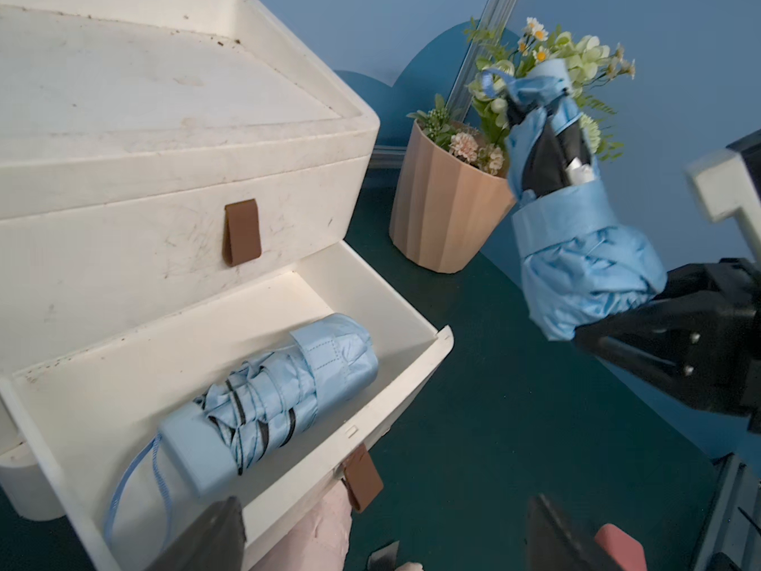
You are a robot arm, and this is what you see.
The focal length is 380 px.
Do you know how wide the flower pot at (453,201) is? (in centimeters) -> 15.6 centimetres
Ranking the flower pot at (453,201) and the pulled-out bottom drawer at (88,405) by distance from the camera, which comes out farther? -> The flower pot
